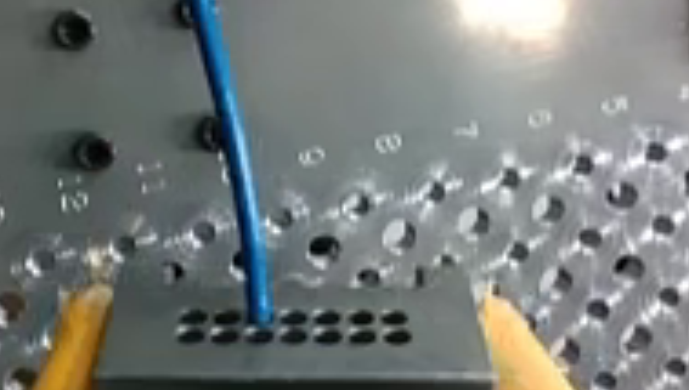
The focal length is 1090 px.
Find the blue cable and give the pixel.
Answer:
[213,38]

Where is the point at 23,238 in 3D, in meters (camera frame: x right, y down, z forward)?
(-0.078, 0.011, 0.264)

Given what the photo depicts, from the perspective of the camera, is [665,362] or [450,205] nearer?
[450,205]

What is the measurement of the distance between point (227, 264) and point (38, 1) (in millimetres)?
79

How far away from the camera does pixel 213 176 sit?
0.270 metres

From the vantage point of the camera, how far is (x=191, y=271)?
27.4 centimetres

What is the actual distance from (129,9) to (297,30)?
0.041m

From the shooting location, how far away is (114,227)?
0.878ft

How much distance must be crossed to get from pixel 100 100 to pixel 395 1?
7.6 centimetres

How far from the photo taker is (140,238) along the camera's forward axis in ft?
0.884

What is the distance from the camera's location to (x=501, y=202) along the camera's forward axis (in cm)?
28.7

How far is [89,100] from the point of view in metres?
0.261

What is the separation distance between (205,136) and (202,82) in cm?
1.3

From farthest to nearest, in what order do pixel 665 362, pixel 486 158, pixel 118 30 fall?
pixel 665 362 → pixel 486 158 → pixel 118 30

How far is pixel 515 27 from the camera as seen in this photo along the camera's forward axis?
0.279 metres

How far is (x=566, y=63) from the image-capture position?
28.4 centimetres

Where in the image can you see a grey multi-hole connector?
(293, 340)

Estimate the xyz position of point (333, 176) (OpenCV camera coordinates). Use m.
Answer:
(-0.003, -0.005, 0.277)
